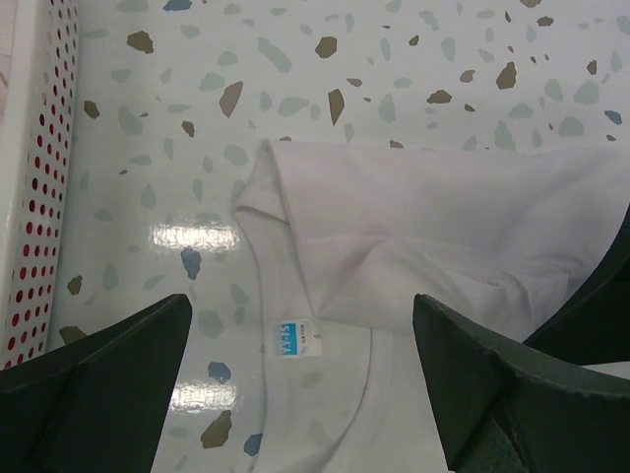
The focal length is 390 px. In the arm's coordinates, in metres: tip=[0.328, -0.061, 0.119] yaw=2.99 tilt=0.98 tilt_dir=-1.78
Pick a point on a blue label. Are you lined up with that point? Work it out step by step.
Blue label: pixel (287, 329)
Going straight down, the gripper lands at: (294, 298)
Error right in the image ~ -0.004 m
Error up in the image ~ -0.020 m
Image right, in the arm's axes = (cos(yaw), sin(yaw)) = (cos(2.99), sin(2.99)) = (-0.989, 0.151)
Image up, in the arm's axes = (-sin(yaw), cos(yaw)) = (-0.151, -0.989)
Move = error right * image right + error up * image up = -0.004 * (-0.989, 0.151) + (-0.020) * (-0.151, -0.989) = (0.007, 0.019) m
New position = tip + move = (0.328, -0.061) + (0.007, 0.019) = (0.335, -0.042) m
Distance to move = sqrt(0.007**2 + 0.019**2) = 0.02025 m
Lined up (within 0.02 m)? 0.02025 >= 0.02, so no
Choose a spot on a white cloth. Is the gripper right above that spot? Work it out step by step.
White cloth: pixel (355, 229)
Going straight down, the gripper lands at: (294, 298)
Error right in the image ~ 0.042 m
Error up in the image ~ 0.048 m
Image right, in the arm's axes = (cos(yaw), sin(yaw)) = (cos(2.99), sin(2.99)) = (-0.989, 0.151)
Image up, in the arm's axes = (-sin(yaw), cos(yaw)) = (-0.151, -0.989)
Move = error right * image right + error up * image up = 0.042 * (-0.989, 0.151) + 0.048 * (-0.151, -0.989) = (-0.049, -0.041) m
New position = tip + move = (0.328, -0.061) + (-0.049, -0.041) = (0.279, -0.102) m
Distance to move = sqrt((-0.049)**2 + (-0.041)**2) = 0.064 m
Lined up (within 0.02 m)? 0.064 >= 0.02, so no
